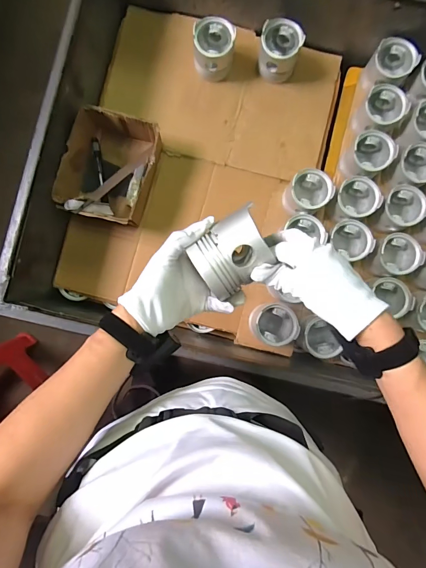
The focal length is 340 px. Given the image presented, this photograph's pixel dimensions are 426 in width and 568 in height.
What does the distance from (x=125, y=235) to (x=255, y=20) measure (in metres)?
0.55

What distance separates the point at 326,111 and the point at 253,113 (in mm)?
166

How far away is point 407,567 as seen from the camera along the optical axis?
1.606 ft

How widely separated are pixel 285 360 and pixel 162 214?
42.5 cm

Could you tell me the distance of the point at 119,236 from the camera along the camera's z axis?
0.76 meters

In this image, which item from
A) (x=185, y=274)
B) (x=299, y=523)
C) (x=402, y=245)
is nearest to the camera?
(x=299, y=523)

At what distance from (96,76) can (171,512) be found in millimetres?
818

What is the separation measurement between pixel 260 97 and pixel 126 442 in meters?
0.76

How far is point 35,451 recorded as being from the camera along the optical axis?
12.21 inches

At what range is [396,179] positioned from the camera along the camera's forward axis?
28.59 inches

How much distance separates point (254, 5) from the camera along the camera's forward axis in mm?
718

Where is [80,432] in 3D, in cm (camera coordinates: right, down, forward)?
(-13.4, 15.1, 34.8)

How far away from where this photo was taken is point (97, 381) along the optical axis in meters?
0.36

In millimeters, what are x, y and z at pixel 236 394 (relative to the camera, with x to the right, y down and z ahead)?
(29, 136, 426)

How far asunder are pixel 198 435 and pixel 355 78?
836 millimetres

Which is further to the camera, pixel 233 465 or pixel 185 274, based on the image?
pixel 185 274

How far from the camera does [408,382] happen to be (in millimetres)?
342

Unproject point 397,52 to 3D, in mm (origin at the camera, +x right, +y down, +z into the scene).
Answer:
(379, -475, 706)

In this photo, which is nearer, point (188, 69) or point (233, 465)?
point (233, 465)

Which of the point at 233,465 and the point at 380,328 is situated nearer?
the point at 233,465

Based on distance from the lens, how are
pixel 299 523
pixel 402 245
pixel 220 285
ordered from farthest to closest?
pixel 402 245, pixel 220 285, pixel 299 523

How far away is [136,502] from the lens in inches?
11.06

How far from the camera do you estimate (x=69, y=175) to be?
709mm
